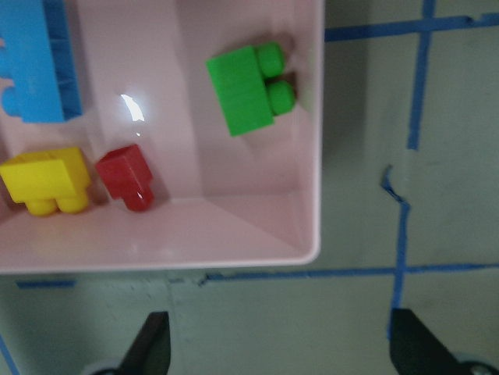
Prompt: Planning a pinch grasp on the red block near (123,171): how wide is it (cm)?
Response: 4.0cm

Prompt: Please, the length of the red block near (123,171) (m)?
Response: 0.062m

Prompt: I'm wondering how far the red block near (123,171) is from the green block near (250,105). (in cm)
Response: 12.9cm

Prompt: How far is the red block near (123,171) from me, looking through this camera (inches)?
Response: 12.5in

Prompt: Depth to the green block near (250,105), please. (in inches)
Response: 11.1in

